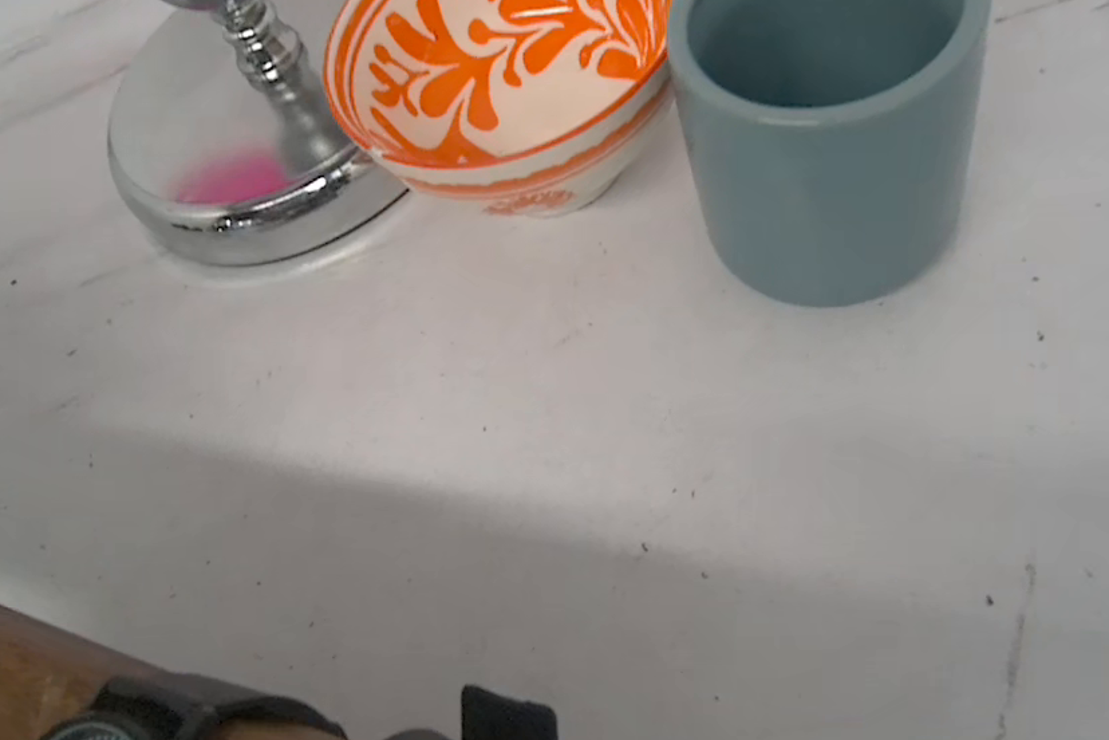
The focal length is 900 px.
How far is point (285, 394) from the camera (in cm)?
29.3
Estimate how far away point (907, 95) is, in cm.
19.7
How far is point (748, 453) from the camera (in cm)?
24.5
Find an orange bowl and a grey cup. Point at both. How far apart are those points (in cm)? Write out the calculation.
Orange bowl: pixel (494, 66), depth ≈ 31.4 cm
Grey cup: pixel (833, 4), depth ≈ 24.1 cm
Difference in the image plane ≈ 10.1 cm
Depth difference = 31.4 − 24.1 = 7.3 cm
Distance = √(difference in the image plane² + depth difference²) = √(10.1² + 7.3²) = 12.5 cm
